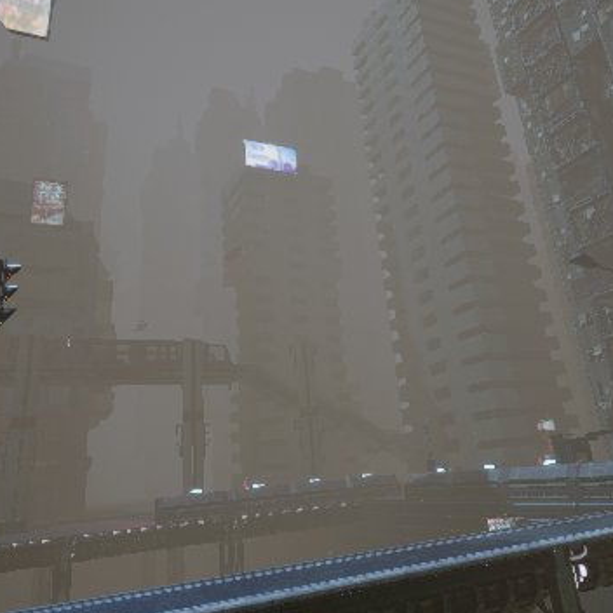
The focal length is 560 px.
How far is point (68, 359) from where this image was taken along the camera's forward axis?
60.0 m

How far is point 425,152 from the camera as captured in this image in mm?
71930

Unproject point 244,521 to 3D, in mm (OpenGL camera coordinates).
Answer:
(-5389, -18575, -51457)

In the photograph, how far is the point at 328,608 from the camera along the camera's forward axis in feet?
53.5

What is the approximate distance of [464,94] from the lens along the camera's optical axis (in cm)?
7516

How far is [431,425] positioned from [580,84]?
4145 centimetres

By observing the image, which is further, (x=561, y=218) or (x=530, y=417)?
(x=530, y=417)

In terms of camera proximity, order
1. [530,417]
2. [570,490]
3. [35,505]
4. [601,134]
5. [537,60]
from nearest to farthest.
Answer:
[570,490]
[601,134]
[537,60]
[530,417]
[35,505]

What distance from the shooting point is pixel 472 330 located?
64060 millimetres

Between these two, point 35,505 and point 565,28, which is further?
point 35,505

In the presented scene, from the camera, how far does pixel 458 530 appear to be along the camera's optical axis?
44.3m

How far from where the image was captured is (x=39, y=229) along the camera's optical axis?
74217 millimetres

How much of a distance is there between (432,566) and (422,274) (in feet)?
190

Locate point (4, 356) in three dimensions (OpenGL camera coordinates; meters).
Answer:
(-36.38, -5.54, -68.60)

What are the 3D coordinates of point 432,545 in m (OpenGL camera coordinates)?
(4.73, -8.75, -21.76)

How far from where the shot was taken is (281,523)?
2060 inches

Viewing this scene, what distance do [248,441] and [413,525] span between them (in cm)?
3740

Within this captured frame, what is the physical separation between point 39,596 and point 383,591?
56328 millimetres

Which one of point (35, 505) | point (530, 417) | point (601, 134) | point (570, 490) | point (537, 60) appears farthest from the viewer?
point (35, 505)

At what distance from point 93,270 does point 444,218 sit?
155 feet

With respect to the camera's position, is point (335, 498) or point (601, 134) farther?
point (335, 498)

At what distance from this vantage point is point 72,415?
70037 mm

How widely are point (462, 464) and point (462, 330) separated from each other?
1493 centimetres
